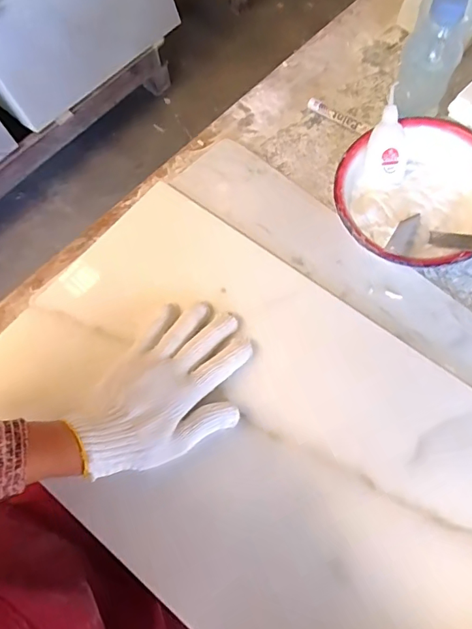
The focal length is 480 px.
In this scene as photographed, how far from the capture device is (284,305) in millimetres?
487

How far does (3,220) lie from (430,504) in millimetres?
1453

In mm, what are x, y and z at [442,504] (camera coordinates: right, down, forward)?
(173, 159, 404)

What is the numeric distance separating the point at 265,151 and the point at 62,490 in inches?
16.95

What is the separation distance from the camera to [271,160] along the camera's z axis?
0.581 m

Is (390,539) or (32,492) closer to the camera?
(390,539)

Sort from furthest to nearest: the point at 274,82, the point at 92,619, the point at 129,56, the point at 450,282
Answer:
the point at 129,56
the point at 274,82
the point at 450,282
the point at 92,619

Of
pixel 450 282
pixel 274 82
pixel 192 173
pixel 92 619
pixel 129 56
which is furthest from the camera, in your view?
pixel 129 56

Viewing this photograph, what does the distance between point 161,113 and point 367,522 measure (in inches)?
61.14

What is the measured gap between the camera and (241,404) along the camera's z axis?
1.479 ft

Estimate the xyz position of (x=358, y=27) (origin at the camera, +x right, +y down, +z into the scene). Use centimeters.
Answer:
(16.8, -39.4, 65.4)

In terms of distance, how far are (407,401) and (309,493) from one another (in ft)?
0.401

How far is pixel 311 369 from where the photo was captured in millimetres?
464

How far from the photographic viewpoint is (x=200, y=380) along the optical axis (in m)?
0.432

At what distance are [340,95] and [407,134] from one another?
137 mm

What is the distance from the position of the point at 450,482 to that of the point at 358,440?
8.3 centimetres

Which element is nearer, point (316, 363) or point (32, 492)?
point (316, 363)

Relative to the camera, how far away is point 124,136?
1.602 m

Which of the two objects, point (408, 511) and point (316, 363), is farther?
point (316, 363)

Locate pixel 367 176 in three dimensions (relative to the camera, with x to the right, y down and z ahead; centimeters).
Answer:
(14.3, -15.1, 52.2)

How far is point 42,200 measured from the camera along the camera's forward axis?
154.1cm

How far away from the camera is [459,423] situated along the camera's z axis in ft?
1.392

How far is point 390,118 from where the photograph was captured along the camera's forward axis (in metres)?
0.504
